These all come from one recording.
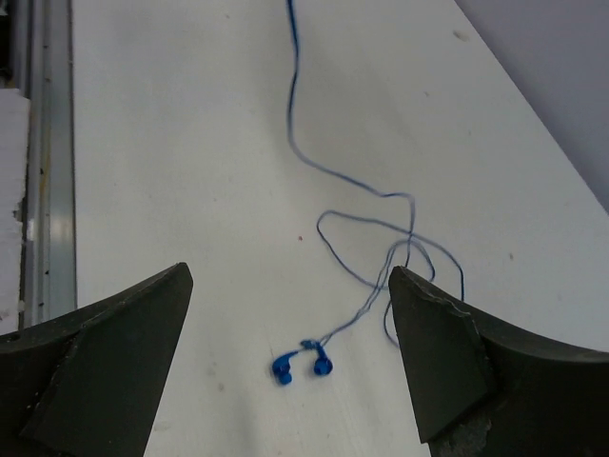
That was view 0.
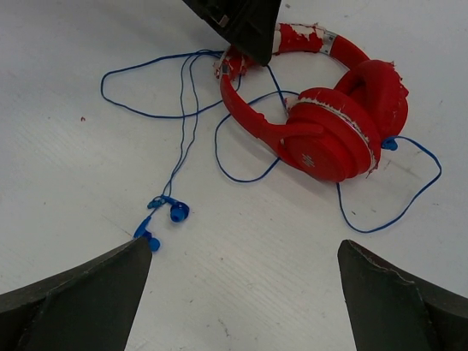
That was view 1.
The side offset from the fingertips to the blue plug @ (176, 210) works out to 2.5 inches left.
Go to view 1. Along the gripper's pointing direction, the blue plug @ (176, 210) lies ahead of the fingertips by 4.0 inches.
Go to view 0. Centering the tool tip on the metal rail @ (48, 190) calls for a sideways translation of 9.7 inches left.
